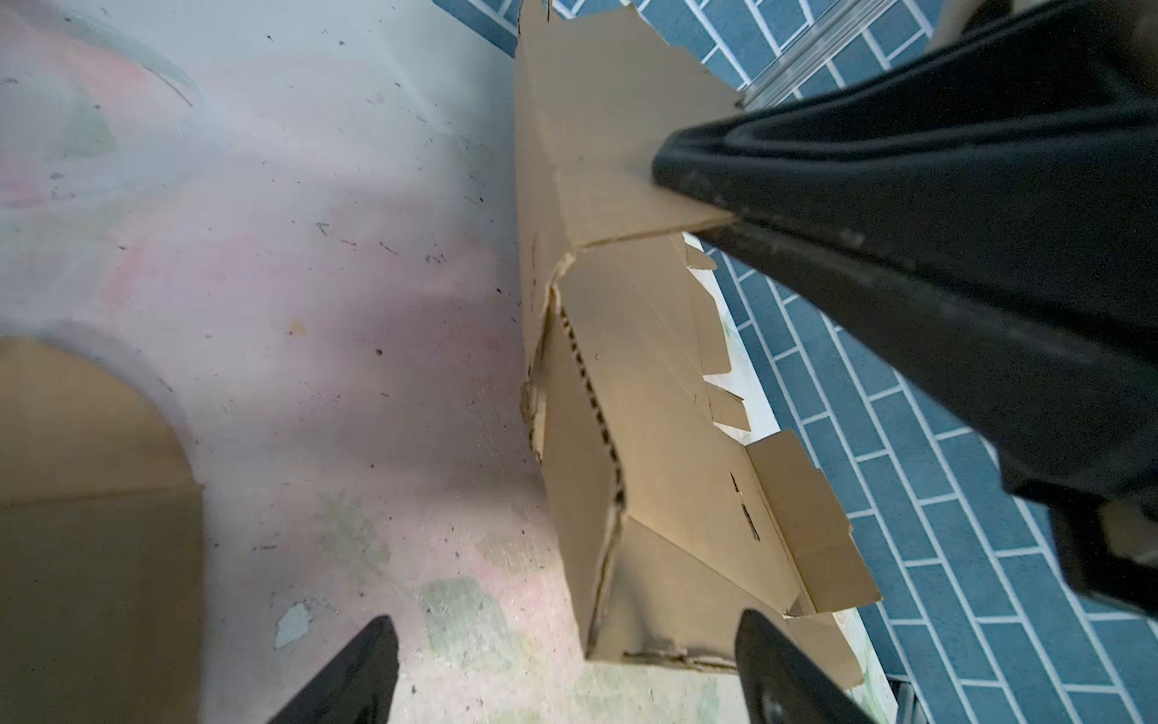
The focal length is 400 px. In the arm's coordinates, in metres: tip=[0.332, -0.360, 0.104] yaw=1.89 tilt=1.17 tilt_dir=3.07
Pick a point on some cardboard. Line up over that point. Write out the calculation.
Cardboard: pixel (98, 489)
Going straight down, the gripper lands at: (390, 645)
Error right in the image: about -0.094 m
Error up in the image: about 0.035 m
Image right, in the arm's axes = (cos(yaw), sin(yaw)) = (cos(1.89), sin(1.89)) = (-0.314, 0.949)
Image up, in the arm's axes = (-sin(yaw), cos(yaw)) = (-0.949, -0.314)
Move = error right * image right + error up * image up = -0.094 * (-0.314, 0.949) + 0.035 * (-0.949, -0.314) = (-0.004, -0.100) m
Target = tip + move = (0.332, -0.360) + (-0.004, -0.100) = (0.328, -0.460) m
Distance to move = sqrt((-0.004)^2 + (-0.100)^2) = 0.100 m
Lined up before the move (within 0.02 m)? 0.100 >= 0.02, so no
